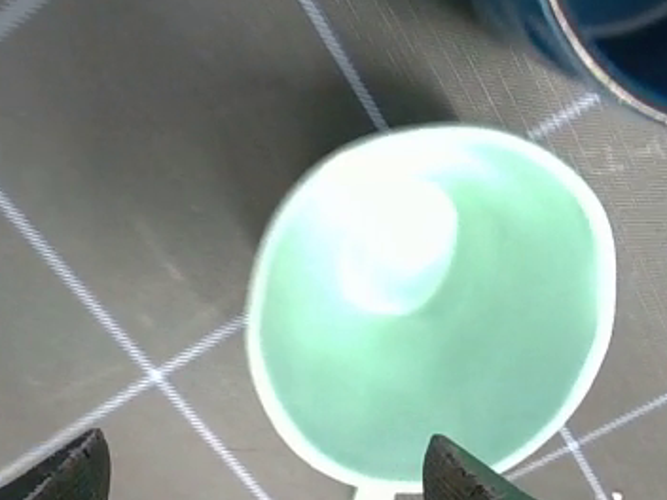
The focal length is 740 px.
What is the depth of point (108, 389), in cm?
25.3
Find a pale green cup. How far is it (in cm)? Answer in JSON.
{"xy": [432, 286], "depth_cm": 23.3}
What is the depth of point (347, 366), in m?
0.219
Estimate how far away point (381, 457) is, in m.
0.201
